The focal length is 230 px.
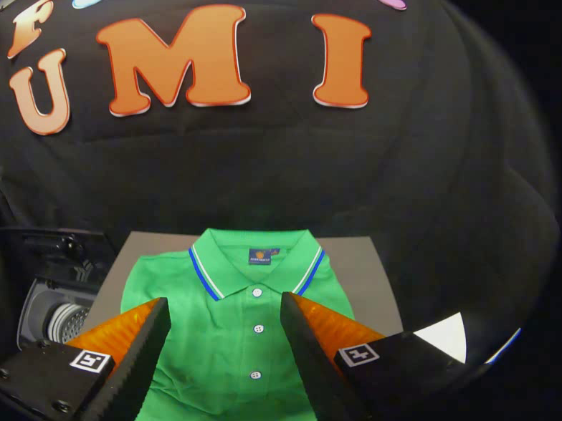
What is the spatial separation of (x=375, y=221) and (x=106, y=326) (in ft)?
2.805

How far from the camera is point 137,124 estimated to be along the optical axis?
1.576 ft

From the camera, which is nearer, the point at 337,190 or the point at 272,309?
the point at 272,309

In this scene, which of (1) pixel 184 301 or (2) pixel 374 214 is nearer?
(1) pixel 184 301

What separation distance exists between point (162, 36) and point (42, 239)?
59.6cm

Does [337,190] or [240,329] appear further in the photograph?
[337,190]

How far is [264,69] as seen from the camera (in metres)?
0.451

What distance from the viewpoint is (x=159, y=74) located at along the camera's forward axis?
0.404m

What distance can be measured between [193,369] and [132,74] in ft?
2.149

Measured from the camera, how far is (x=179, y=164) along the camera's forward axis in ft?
1.899

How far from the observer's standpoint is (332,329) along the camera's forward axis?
0.109 meters

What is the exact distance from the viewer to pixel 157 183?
0.610m

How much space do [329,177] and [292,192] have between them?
12.3 centimetres

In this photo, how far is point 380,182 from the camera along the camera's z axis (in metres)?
0.710

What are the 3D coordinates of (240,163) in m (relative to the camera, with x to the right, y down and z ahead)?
(-0.104, -0.143, 0.605)

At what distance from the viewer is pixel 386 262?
0.926 metres

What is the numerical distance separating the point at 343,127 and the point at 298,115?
0.129 m

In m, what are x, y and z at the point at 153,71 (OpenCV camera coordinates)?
(-0.272, -0.379, 0.396)

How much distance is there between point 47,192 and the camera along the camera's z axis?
0.551 metres

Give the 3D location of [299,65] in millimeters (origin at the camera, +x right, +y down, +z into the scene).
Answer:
(67, -382, 450)

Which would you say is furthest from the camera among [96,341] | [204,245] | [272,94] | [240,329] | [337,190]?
[337,190]

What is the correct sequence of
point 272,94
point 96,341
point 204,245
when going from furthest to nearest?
point 272,94, point 204,245, point 96,341

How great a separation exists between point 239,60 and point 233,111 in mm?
147
